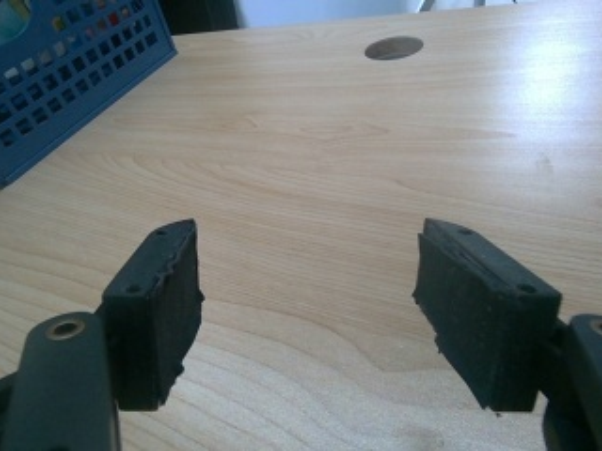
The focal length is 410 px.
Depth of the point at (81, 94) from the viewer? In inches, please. Depth: 14.7 inches.
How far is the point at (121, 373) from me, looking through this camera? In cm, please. Maybe 6.9 centimeters.
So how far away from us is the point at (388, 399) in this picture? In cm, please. Looks like 14.5 centimeters.
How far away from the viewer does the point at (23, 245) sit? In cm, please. Roughly 25.4 centimeters from the viewpoint.
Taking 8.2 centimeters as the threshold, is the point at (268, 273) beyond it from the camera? Yes.
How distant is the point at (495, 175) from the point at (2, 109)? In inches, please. About 14.2 inches, straight-line.
